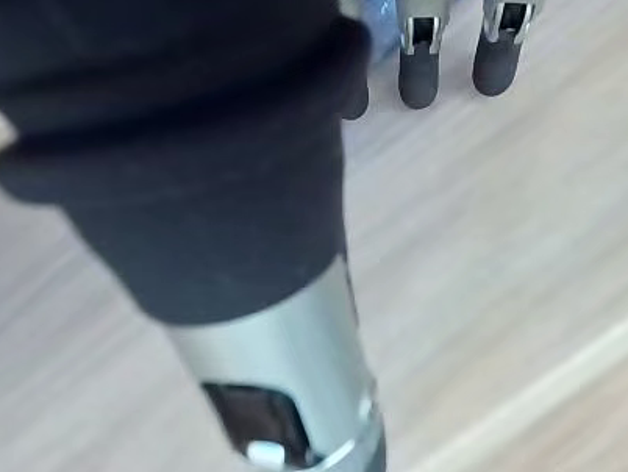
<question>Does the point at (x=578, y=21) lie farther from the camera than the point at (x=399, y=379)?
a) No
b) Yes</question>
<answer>b</answer>
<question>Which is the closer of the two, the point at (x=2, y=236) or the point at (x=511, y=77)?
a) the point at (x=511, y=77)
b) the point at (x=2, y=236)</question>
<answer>a</answer>
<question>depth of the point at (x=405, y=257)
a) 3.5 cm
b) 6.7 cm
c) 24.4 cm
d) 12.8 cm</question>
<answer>d</answer>
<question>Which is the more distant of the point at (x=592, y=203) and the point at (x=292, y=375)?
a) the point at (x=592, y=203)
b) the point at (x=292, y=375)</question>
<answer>a</answer>
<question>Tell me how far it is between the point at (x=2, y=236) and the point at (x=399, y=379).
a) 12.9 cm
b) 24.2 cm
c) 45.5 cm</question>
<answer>b</answer>
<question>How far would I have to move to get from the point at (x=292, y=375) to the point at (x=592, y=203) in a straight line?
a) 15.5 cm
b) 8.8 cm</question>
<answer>b</answer>
